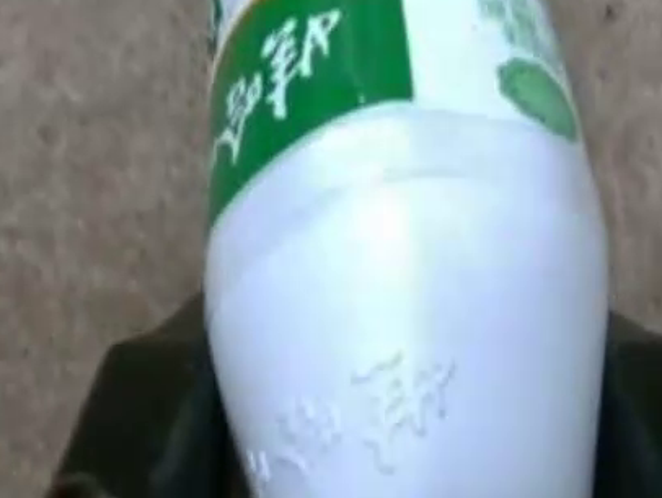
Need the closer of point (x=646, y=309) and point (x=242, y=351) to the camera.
Point (x=242, y=351), by the look of it.
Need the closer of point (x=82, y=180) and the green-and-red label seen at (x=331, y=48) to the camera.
The green-and-red label seen at (x=331, y=48), by the look of it.
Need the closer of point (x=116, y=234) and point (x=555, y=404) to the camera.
Point (x=555, y=404), by the look of it.
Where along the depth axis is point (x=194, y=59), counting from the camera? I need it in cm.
Depth: 15.0 cm.
